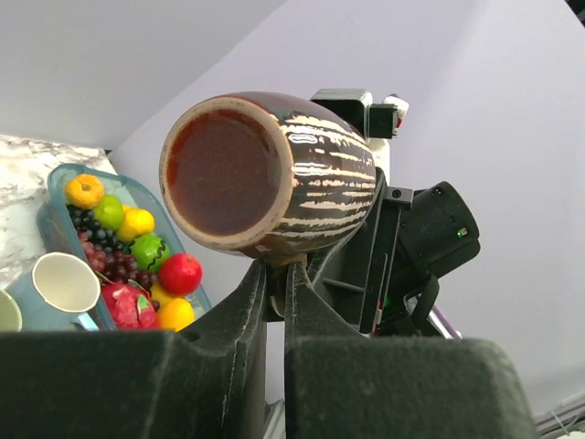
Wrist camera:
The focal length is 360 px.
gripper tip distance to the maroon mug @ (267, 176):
64 mm.
